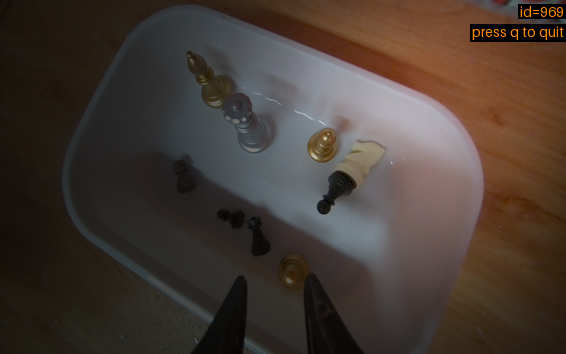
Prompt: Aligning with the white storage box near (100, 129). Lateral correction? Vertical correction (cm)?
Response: left: 13.2 and up: 4.9

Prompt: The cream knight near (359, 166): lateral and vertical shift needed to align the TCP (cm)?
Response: right: 6.5 and up: 2.1

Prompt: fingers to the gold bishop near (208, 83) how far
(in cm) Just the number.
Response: 15.4

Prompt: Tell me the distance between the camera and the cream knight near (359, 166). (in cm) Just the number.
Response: 15.9

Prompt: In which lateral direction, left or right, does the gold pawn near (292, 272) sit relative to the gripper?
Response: right

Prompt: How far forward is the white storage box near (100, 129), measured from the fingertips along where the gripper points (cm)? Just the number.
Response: 8.2

